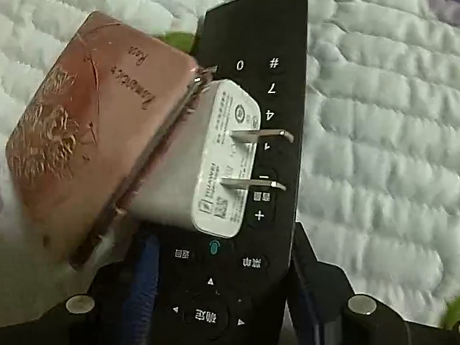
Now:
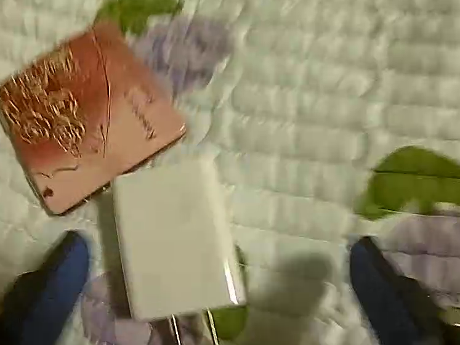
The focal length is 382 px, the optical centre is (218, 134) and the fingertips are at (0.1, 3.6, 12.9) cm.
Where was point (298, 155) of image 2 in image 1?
[368, 274]
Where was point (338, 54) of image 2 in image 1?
[432, 149]
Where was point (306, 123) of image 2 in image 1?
[384, 235]
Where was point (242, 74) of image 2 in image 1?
[314, 164]
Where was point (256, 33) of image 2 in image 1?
[335, 109]
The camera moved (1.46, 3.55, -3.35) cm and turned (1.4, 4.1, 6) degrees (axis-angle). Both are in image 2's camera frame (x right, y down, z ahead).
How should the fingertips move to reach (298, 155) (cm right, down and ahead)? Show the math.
In image 1: (368, 274)
Lens distortion: too large to triangulate
Depth ≈ 14.7 cm
Right of the camera = (x - centre x) × depth / focal length = (298 - 218) × 14.7 / 382 = 3.1 cm
Down from the camera = (y - centre y) × depth / focal length = (155 - 134) × 14.7 / 382 = 0.8 cm
From the fingertips = (right, down, depth) - fingertips = (3.1, 0.8, 14.7) - (0.1, 3.6, 12.9) = (3.0, -2.8, 1.8) cm
Between the fingers? no
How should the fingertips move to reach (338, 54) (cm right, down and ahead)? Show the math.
In image 1: (432, 149)
Lens distortion: noticeable, but triangulation still works here
With the camera's turn undone = (432, 149) rotated by (-1.4, -4.1, -6) degrees = (398, 137)
Disparity in y = 137 - 54 = 83 px
Pixels from centre = 137 - 134 = 3 px
Depth = (focal length × move down - pixels from centre × move ahead) / disparity = (382 × 3.55 - 3 × (-3.35)) / 83 = (1356.1 - (-10.05)) / 83 = 1366.15 / 83 = 16.5 cm
Right of the camera ≈ 5.4 cm
Down from the camera ≈ -3.7 cm
From the fingertips = (right, down, depth) - fingertips = (5.4, -3.7, 16.5) - (0.1, 3.6, 12.9) = (5.3, -7.3, 3.6) cm
Between the fingers? no
